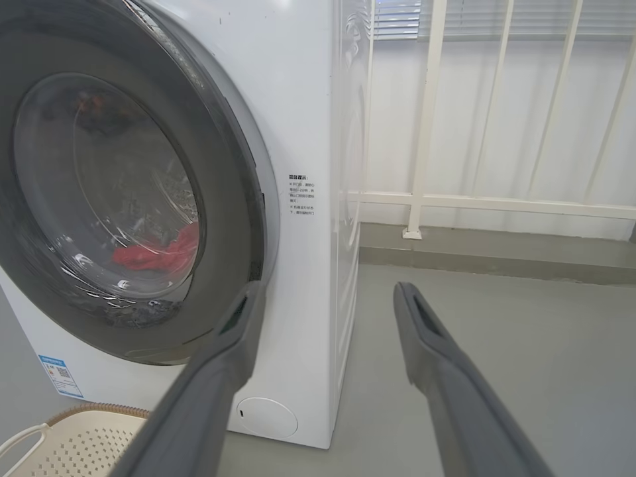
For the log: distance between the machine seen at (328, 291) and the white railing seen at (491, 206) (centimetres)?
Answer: Somewhere around 93.3 centimetres.
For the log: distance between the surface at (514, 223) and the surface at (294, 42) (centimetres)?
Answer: Somewhere around 117.3 centimetres.
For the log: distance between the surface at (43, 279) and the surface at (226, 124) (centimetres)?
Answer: Somewhere around 39.8 centimetres.
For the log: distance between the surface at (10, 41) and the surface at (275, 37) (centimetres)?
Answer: Somewhere around 29.0 centimetres.
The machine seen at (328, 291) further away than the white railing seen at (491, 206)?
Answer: no
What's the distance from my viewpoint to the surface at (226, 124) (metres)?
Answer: 0.294 metres or so.
